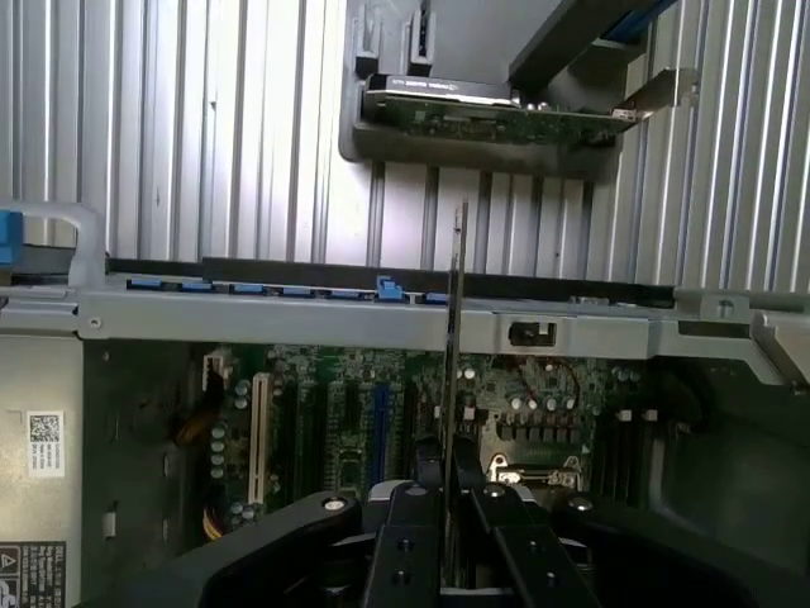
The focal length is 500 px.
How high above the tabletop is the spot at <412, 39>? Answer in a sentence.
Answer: Measured up from the tabletop, the spot at <412, 39> is at 3.3 centimeters.
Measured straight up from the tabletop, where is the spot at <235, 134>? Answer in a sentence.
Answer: The spot at <235, 134> is 0.0 centimeters above the tabletop.
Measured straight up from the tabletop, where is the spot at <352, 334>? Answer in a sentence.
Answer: Relative to the tabletop, the height of the spot at <352, 334> is 15.8 centimeters.
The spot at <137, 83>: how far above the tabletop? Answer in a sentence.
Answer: Relative to the tabletop, the height of the spot at <137, 83> is 0.0 centimeters.
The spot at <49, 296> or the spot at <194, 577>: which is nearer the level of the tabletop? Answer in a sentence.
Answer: The one that's lower is the spot at <49, 296>.
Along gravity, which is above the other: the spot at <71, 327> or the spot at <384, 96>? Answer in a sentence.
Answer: Of the spot at <71, 327> and the spot at <384, 96>, the spot at <71, 327> is higher.
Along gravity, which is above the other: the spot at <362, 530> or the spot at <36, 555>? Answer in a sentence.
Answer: The one that's higher is the spot at <362, 530>.
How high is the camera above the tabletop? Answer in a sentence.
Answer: The lens's height over the tabletop is 35.2 centimeters.
